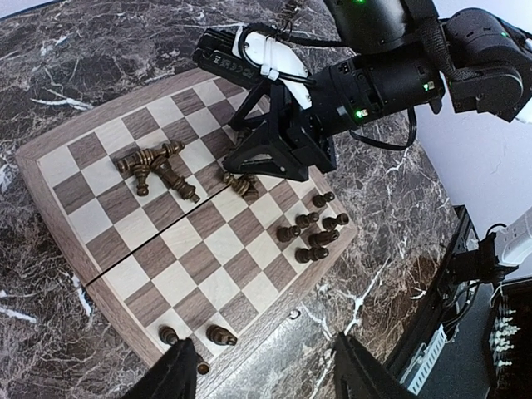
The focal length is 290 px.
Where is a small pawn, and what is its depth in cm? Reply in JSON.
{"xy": [285, 233], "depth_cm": 29.0}
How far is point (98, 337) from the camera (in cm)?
21.0
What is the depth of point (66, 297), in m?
0.21
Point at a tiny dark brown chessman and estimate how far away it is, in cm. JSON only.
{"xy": [342, 219], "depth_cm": 31.4}
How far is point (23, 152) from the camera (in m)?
0.20
